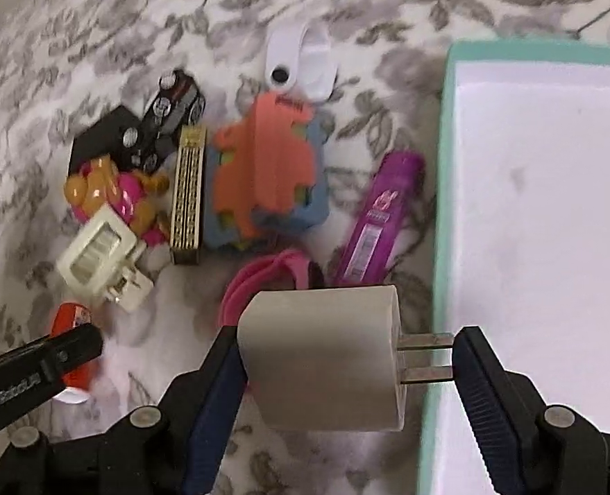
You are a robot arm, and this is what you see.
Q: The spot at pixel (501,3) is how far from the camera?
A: 8.6 in.
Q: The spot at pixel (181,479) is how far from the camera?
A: 2.7 in.
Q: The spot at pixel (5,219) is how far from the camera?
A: 12.3 in.
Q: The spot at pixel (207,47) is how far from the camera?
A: 11.5 in.
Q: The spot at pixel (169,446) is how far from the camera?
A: 3.0 in.
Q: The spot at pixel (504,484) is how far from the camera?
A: 2.8 in.
